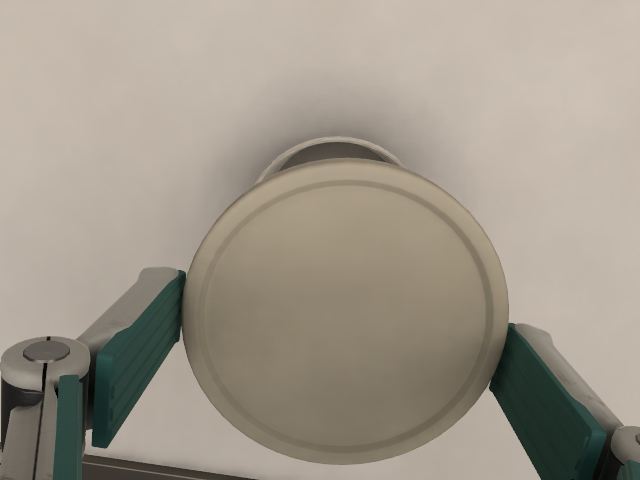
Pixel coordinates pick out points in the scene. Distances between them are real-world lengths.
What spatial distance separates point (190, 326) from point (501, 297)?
94mm

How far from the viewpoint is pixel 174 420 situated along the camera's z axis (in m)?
0.372

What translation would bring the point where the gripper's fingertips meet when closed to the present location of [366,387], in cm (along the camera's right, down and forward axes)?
(0.8, 1.4, 0.9)

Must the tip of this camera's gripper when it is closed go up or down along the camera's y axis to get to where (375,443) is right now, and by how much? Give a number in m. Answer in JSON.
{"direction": "down", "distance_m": 0.034}

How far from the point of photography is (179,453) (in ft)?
1.243

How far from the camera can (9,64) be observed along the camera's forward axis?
31.2 cm

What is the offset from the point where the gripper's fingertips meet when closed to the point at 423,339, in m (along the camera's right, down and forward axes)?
(0.026, -0.002, 0.005)

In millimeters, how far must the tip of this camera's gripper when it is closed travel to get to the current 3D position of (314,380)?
17

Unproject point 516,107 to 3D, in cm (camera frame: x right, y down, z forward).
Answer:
(11.0, -7.4, 31.4)

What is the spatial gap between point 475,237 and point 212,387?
9.3cm

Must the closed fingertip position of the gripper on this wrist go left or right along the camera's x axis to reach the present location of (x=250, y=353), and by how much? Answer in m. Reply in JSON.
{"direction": "left", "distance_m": 0.028}

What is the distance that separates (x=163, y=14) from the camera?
0.304 metres

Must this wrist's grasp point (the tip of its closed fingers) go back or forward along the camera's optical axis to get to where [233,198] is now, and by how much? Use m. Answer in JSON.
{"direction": "forward", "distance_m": 0.161}

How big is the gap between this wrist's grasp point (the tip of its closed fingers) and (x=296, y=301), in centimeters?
2.0

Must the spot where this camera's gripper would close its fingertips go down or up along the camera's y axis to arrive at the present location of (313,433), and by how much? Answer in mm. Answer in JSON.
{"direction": "down", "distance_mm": 30}

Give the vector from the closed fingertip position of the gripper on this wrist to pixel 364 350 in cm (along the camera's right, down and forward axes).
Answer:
(0.7, 0.2, 0.5)

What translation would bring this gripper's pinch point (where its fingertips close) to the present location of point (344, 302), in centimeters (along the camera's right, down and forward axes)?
(0.1, -1.4, 0.1)

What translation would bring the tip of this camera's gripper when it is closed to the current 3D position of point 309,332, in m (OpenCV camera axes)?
(-0.010, -0.004, 0.004)

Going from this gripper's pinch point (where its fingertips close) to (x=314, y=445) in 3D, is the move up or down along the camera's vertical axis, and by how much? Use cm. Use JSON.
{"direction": "down", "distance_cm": 3.5}

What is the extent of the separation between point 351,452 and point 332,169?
0.305 ft
